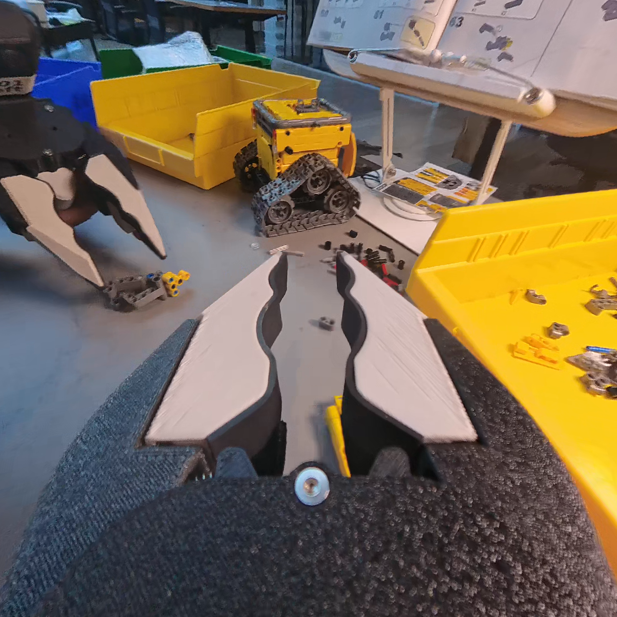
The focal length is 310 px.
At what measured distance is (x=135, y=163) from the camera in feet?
1.582

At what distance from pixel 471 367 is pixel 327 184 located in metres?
0.323

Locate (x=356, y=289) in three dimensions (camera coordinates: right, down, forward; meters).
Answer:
(0.017, -0.007, 0.108)

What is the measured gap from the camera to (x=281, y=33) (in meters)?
4.570

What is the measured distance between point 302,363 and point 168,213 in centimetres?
27.6

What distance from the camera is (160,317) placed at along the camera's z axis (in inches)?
10.86

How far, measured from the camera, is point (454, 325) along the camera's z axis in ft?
0.718

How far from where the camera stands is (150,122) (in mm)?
500

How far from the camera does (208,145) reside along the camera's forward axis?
387 mm

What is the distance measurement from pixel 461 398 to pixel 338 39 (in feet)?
1.395

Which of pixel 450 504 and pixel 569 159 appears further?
pixel 569 159

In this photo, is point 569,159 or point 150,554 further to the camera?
point 569,159

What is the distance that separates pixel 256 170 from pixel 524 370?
382mm

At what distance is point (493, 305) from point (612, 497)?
18.0 centimetres

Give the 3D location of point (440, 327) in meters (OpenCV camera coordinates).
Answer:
(0.039, 0.005, 0.091)

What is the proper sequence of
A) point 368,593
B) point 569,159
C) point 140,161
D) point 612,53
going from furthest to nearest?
point 569,159
point 140,161
point 612,53
point 368,593

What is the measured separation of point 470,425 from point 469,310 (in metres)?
0.257

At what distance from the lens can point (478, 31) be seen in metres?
0.253

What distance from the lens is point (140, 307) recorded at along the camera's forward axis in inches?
11.08

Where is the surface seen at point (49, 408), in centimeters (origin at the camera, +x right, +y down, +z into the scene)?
(-17.4, 6.6, 21.9)

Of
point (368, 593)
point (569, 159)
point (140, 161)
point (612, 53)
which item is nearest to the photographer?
point (368, 593)

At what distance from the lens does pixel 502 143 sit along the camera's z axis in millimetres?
311

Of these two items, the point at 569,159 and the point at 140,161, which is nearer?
the point at 140,161
